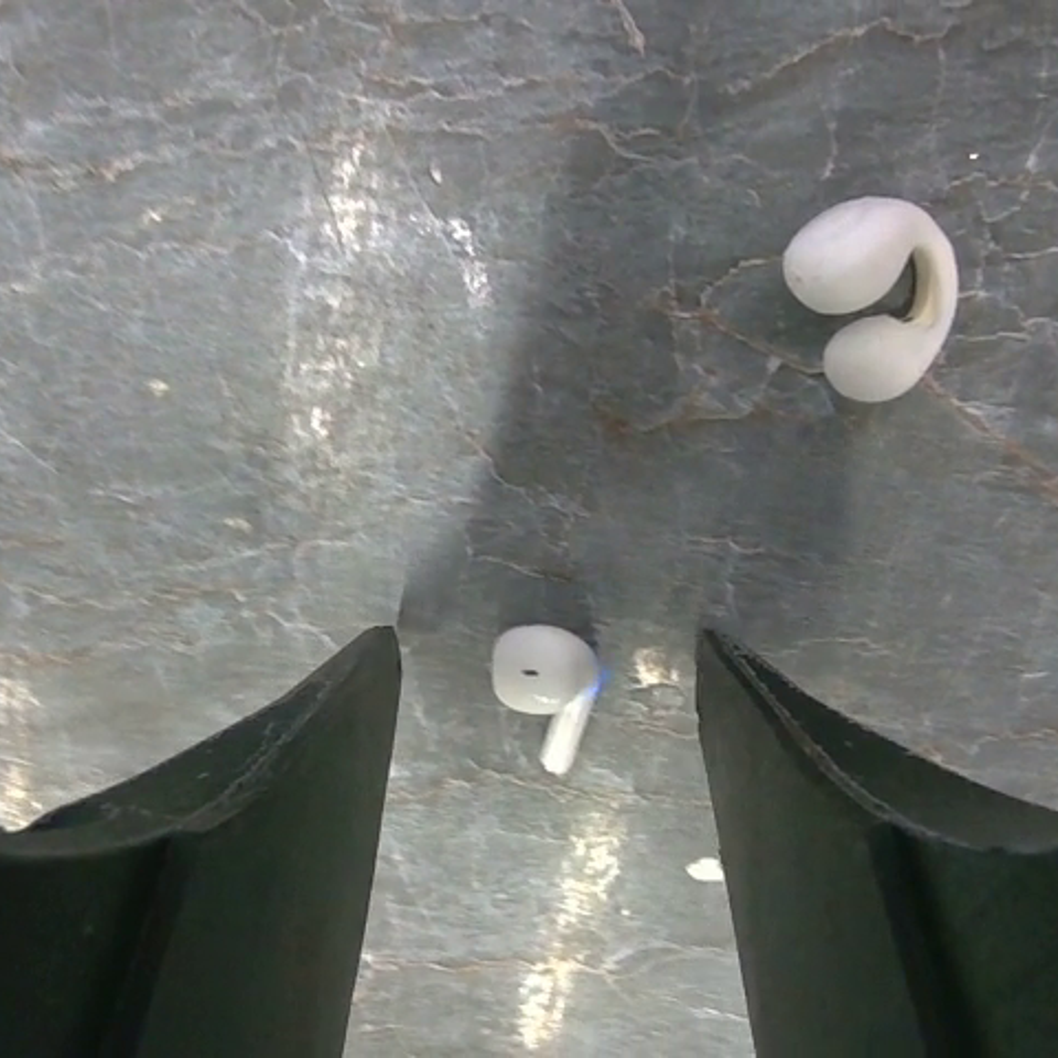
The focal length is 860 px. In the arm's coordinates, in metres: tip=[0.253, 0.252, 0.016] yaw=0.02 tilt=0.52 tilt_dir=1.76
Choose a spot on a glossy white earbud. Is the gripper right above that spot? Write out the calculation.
Glossy white earbud: pixel (854, 247)
Where the gripper would land: (546, 650)
Gap right in the picture ≈ 0.042 m
Gap up in the picture ≈ 0.066 m
Picture right, in the arm's axes = (cos(yaw), sin(yaw)) = (cos(0.02), sin(0.02)) = (1.000, 0.020)
Picture up, in the arm's axes = (-sin(yaw), cos(yaw)) = (-0.020, 1.000)
Move = gap right × picture right + gap up × picture up = 0.042 × (1.000, 0.020) + 0.066 × (-0.020, 1.000) = (0.041, 0.067) m
New position = tip + move = (0.253, 0.252) + (0.041, 0.067) = (0.294, 0.319) m
Distance to move = √(0.041² + 0.067²) = 0.079 m
Lined up (within 0.02 m)? 0.079 ≥ 0.02, so no
